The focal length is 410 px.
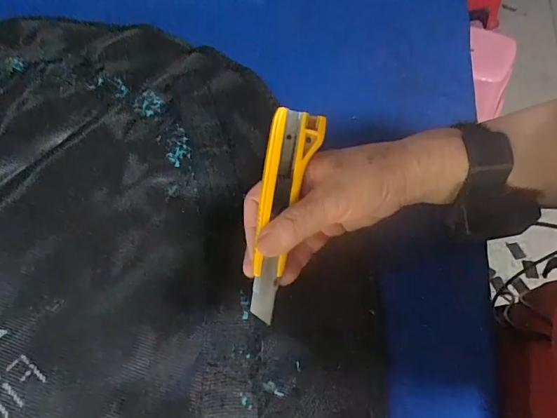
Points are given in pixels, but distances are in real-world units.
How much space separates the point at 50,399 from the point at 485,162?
365 millimetres

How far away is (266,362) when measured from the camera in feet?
0.972

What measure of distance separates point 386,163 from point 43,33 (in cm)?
44.1

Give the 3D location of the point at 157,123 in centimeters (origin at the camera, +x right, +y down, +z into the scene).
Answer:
(-12.3, -8.6, 41.6)

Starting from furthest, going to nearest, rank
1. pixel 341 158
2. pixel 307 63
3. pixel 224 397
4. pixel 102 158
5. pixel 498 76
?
pixel 498 76 > pixel 307 63 > pixel 102 158 > pixel 341 158 > pixel 224 397

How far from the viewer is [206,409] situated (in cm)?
27.6

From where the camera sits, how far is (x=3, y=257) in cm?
34.7

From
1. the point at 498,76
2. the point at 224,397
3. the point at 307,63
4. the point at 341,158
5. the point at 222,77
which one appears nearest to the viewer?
the point at 224,397

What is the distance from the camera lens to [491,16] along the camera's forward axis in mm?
1719

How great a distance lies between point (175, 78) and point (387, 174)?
275mm

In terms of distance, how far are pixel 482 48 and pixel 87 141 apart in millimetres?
1040

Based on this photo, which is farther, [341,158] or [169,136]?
[169,136]

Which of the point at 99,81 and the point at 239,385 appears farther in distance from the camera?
the point at 99,81

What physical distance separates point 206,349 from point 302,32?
0.541 m

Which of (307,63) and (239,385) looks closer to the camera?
(239,385)

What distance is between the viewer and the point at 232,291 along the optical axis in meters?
0.325

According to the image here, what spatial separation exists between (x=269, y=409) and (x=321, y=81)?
0.661 meters

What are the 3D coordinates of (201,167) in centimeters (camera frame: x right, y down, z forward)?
(-7.3, -4.0, 39.0)

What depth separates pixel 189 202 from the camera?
1.242ft

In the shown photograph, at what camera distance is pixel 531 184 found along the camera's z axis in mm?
333

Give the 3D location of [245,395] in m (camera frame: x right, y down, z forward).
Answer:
(-0.022, 0.126, 0.277)

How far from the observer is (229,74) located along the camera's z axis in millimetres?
451

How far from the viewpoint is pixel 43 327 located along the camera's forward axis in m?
0.317
